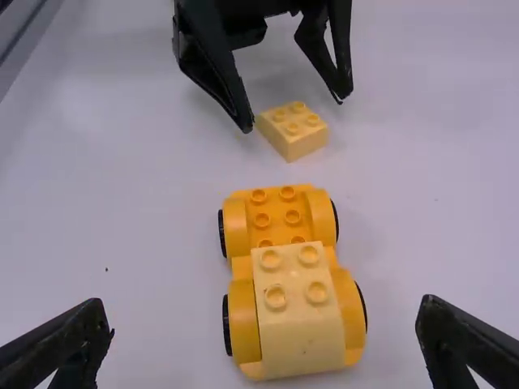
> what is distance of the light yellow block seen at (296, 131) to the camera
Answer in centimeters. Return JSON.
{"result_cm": 20.8}
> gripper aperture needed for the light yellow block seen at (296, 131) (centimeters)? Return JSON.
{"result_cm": 3.9}
